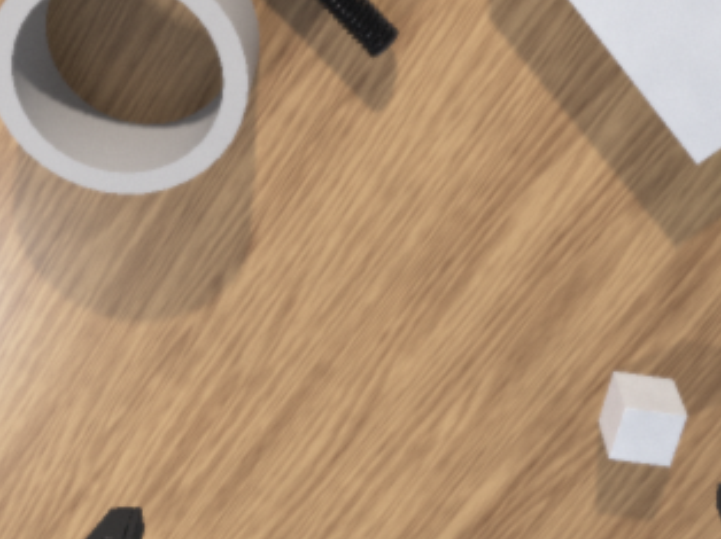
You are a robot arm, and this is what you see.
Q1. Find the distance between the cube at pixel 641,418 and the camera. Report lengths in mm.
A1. About 519 mm.

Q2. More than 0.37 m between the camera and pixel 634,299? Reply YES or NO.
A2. YES

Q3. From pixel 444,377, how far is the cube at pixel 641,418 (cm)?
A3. Roughly 9.1 cm in a straight line.

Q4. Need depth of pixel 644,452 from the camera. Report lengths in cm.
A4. I'd say 52.8 cm.

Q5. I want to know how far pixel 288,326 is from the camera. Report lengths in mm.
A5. It's about 531 mm away.

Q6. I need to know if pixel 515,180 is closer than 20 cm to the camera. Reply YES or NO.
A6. NO

